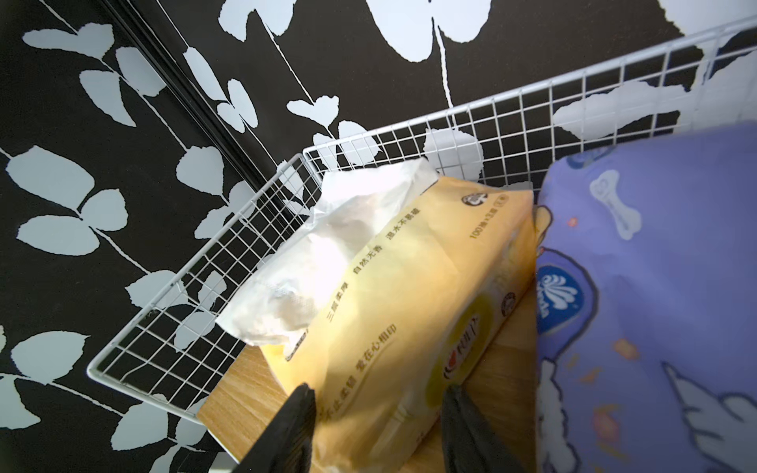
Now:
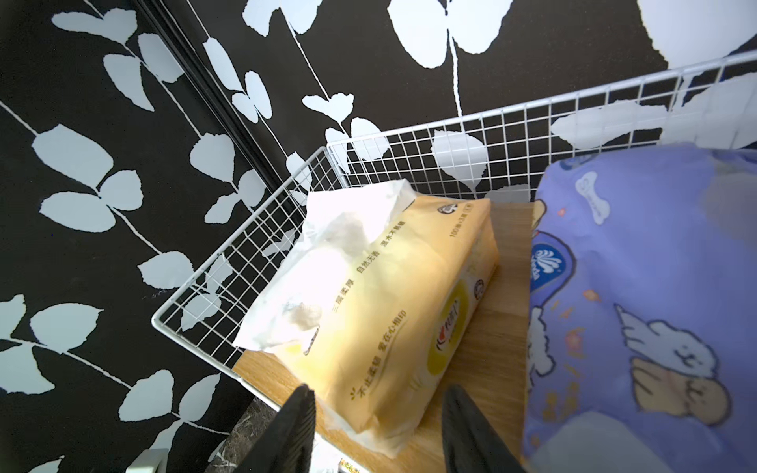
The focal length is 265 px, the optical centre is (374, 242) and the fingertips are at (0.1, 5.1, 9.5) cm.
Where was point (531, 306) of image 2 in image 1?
[540, 357]
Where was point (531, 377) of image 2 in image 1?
[545, 470]
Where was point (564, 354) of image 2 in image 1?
[593, 446]
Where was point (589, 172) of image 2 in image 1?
[607, 170]
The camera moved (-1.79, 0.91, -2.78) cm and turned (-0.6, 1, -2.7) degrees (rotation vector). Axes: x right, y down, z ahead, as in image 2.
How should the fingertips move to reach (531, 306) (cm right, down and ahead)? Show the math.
In image 1: (540, 357)
Lens distortion: small
Without the rotation = (540, 357) rotated by (0.6, -1, 2.7) degrees = (527, 360)
Shift in y = 360 - 306 = 54 px
Pixels from centre = 360 - 242 = 118 px
Depth = (focal length * move down - pixels from centre * move ahead) / shift = (265 * 0.91 - 118 * (-2.78)) / 54 = (241.15 - (-328.04)) / 54 = 569.19 / 54 = 10.5 cm
Right of the camera = (x - centre x) * depth / focal length = (531 - 374) * 10.5 / 265 = 6.2 cm
Down from the camera = (y - centre y) * depth / focal length = (306 - 242) * 10.5 / 265 = 2.5 cm
From the fingertips = (right, down, depth) - fingertips = (6.2, 2.5, 10.5) - (0.1, 5.1, 9.5) = (6.1, -2.6, 1.0) cm
Would closing now pinch that exact spot? no
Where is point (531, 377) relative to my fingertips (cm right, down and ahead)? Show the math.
In image 1: (545, 470)
Lens distortion: small
Without the rotation = (545, 470) rotated by (0.6, -1, 2.7) degrees = (526, 470)
Shift in y = 470 - 377 = 93 px
Pixels from centre = 470 - 242 = 228 px
Depth = (focal length * move down - pixels from centre * move ahead) / shift = (265 * 0.91 - 228 * (-2.78)) / 93 = (241.15 - (-633.84)) / 93 = 874.99 / 93 = 9.4 cm
Right of the camera ~ 5.6 cm
Down from the camera ~ 4.4 cm
From the fingertips = (right, down, depth) - fingertips = (5.6, 4.4, 9.4) - (0.1, 5.1, 9.5) = (5.5, -0.7, -0.1) cm
Would closing now pinch that exact spot? no
